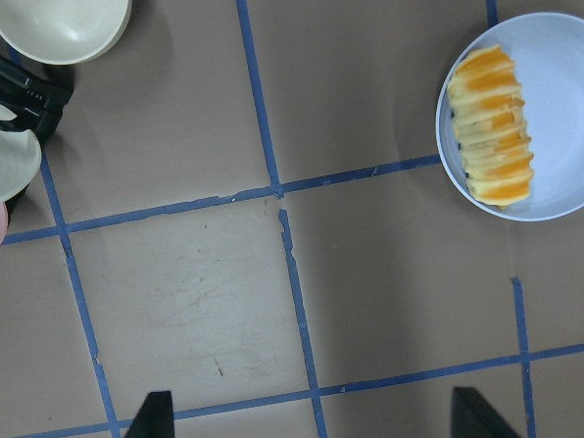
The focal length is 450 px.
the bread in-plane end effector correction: 0.18 m right / 0.15 m up
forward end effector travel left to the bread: 0.28 m
